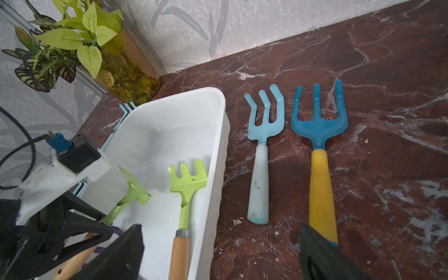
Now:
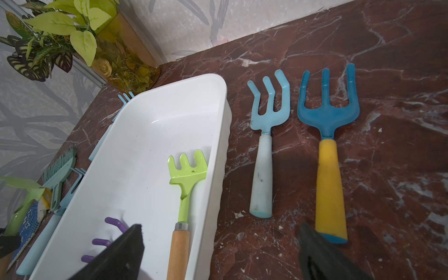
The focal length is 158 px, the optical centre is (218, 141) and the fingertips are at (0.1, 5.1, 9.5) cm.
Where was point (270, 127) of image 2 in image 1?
[266, 137]
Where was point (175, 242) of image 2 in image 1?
[176, 248]
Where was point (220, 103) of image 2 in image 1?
[219, 115]
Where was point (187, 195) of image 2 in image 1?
[187, 202]
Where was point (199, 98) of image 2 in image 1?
[198, 110]
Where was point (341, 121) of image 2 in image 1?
[331, 132]
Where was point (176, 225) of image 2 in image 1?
[177, 232]
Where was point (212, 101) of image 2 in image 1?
[212, 113]
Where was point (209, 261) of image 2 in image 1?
[209, 267]
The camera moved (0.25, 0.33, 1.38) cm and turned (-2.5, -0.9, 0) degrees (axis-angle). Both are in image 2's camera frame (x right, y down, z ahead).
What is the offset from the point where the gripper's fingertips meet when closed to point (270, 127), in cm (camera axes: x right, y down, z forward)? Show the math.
Match in image 1: (266, 137)
Lens distortion: small
Corrected for the turn = (266, 137) rotated by (2.5, 0.9, 0) degrees = (269, 130)
Shift in y = 130 − 127 = 3 px, too small to triangulate
Depth by eye ≈ 23.7 cm
Right of the camera = (x − centre x) × depth ÷ focal length = (270 − 218) × 23.7 ÷ 158 = 7.8 cm
Down from the camera = (y − centre y) × depth ÷ focal length = (127 − 141) × 23.7 ÷ 158 = -2.1 cm
Offset = (right, down, depth) − fingertips = (7.8, -2.1, 23.7) − (0.1, 5.1, 9.5) = (7.7, -7.2, 14.2) cm
Between the fingers? no
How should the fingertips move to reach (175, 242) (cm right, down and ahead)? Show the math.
Match in image 1: (176, 248)
Lens distortion: small
Corrected for the turn = (176, 248) rotated by (2.5, 0.9, 0) degrees = (180, 238)
Shift in x = 180 − 175 = 5 px, too small to triangulate
Depth by eye ≈ 20.1 cm
Right of the camera ≈ -5.5 cm
Down from the camera ≈ 12.1 cm
Offset = (right, down, depth) − fingertips = (-5.5, 12.1, 20.1) − (0.1, 5.1, 9.5) = (-5.6, 7.0, 10.6) cm
Between the fingers? no
